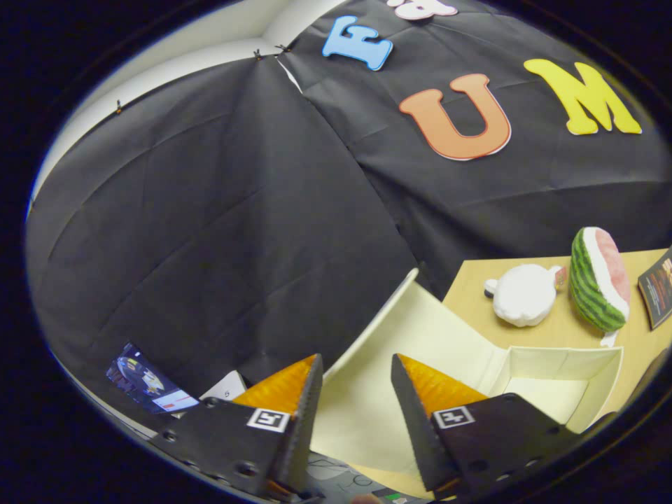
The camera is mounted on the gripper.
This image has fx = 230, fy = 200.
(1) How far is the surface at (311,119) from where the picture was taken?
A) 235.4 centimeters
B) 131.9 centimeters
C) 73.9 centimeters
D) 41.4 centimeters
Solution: C)
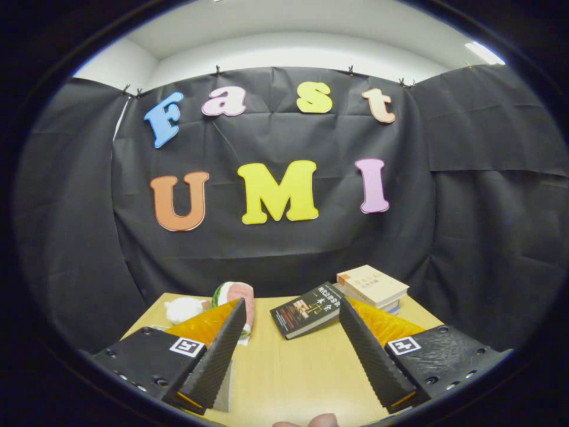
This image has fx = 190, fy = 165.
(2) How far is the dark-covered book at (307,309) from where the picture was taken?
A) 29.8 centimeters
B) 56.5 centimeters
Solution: B)
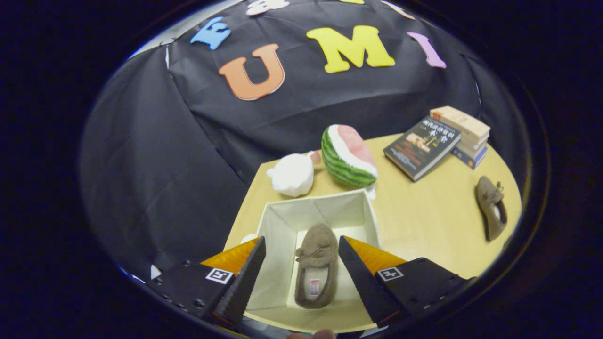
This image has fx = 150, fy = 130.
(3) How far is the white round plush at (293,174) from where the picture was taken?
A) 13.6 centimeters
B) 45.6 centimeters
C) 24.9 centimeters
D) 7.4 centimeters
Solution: B)
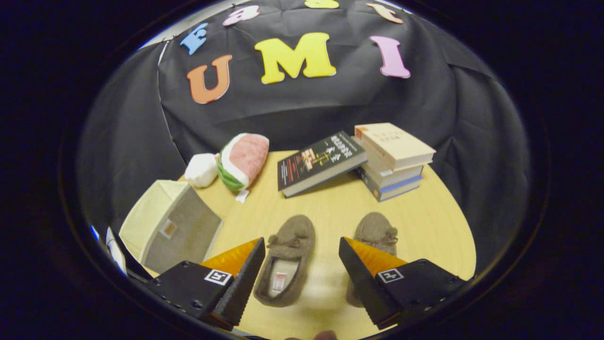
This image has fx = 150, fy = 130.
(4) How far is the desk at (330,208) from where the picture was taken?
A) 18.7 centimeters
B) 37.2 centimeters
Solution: B)
